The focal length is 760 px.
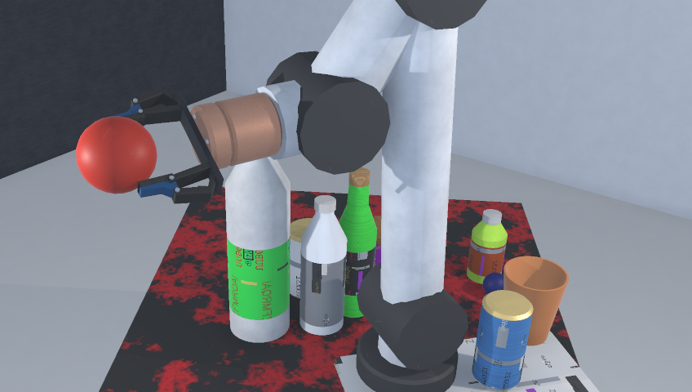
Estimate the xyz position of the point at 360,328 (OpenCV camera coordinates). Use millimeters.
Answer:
(21, 197, 1130)

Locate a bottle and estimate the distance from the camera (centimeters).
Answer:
[486, 247], 121.8 centimeters

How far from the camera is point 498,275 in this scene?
3.943ft

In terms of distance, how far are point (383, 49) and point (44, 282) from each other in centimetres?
217.4

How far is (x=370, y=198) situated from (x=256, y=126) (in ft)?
2.466

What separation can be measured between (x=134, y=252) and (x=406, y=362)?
2.039m

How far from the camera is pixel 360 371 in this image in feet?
3.353

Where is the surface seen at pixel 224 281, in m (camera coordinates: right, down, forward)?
(-0.196, 0.138, 1.227)

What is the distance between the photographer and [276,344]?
109.0 cm

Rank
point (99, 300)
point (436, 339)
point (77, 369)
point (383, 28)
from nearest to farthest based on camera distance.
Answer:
point (383, 28)
point (436, 339)
point (77, 369)
point (99, 300)

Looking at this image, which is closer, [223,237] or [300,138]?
[300,138]

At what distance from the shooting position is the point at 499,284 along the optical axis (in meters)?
1.194

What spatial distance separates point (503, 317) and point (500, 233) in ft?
0.898

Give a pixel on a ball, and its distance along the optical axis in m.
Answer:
(493, 282), 1.195 m

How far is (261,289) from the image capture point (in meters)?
1.050

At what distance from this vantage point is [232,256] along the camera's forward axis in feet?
3.418

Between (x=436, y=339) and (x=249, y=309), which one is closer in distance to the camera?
(x=436, y=339)

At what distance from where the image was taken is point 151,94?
0.788 m

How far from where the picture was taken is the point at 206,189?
0.737 m
